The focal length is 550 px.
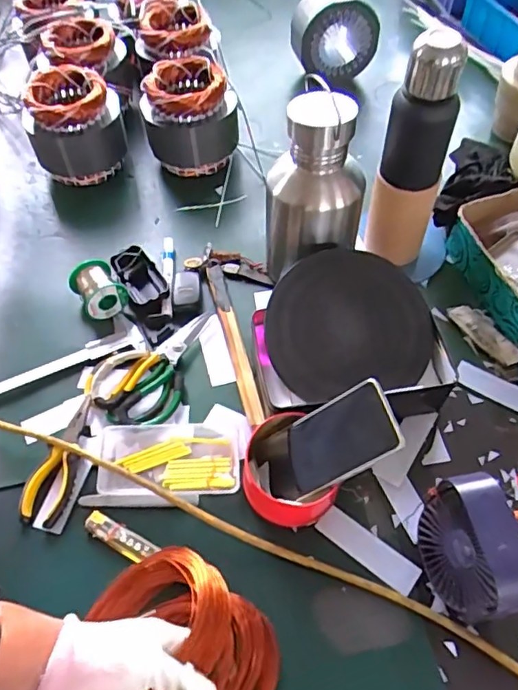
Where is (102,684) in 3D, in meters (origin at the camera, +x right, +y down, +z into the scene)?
(-0.117, 0.254, 0.409)

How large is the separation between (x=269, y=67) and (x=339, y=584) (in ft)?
3.648

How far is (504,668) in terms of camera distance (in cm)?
50.7

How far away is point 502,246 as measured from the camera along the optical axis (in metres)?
0.771

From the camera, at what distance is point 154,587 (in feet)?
1.779

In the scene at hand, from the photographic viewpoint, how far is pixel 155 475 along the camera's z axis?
2.011 feet

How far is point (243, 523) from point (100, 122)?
0.653m

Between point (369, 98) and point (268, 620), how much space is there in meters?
0.977

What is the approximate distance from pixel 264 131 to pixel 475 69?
1.456ft

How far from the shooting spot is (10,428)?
2.064 ft

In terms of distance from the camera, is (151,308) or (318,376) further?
(151,308)

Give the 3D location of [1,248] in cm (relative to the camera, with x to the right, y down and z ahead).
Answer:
(-39.1, -14.7, 82.5)

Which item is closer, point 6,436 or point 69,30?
point 6,436

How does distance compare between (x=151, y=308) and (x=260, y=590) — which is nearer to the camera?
(x=260, y=590)

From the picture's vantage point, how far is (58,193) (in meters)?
0.909

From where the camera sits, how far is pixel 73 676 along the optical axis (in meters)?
0.398

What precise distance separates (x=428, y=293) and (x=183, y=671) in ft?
1.846

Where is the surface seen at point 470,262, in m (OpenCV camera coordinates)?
(0.295, -0.115, 0.770)

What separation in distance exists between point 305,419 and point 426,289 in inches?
12.26

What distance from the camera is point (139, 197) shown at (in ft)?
3.072

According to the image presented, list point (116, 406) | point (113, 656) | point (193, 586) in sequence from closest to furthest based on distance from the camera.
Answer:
point (113, 656)
point (193, 586)
point (116, 406)

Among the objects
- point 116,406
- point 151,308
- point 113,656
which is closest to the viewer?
point 113,656

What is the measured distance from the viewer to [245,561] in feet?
1.838
